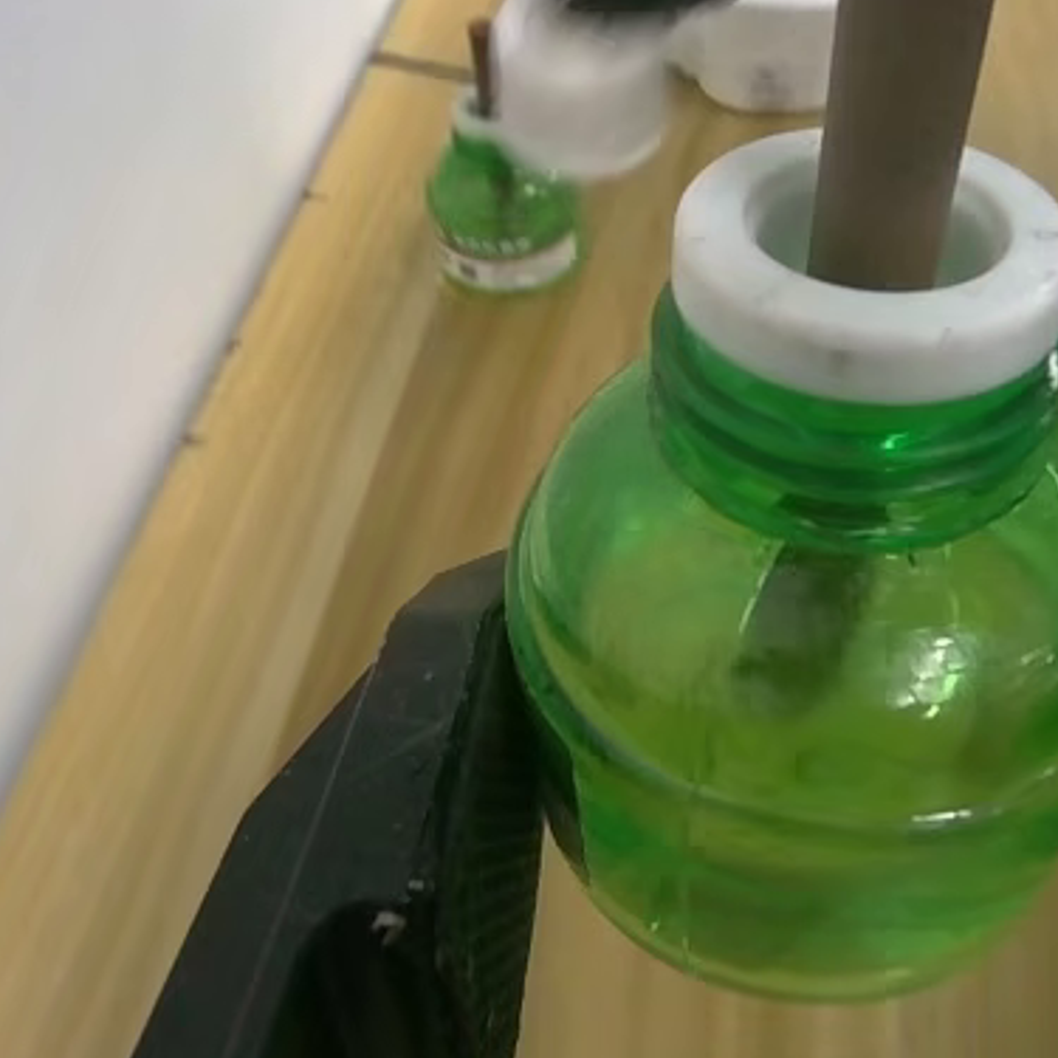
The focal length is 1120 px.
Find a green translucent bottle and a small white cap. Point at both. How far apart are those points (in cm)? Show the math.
Green translucent bottle: pixel (828, 596), depth ~ 6.5 cm
Small white cap: pixel (952, 342), depth ~ 5.5 cm
Gap across the image ~ 1.4 cm
Depth gap = 6.5 - 5.5 = 1.0 cm
Straight-line distance = sqrt(gap across the image**2 + depth gap**2) = sqrt(1.4**2 + 1.0**2) = 1.7 cm
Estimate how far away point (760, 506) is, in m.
0.064
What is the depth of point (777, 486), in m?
0.063
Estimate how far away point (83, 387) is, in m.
0.253
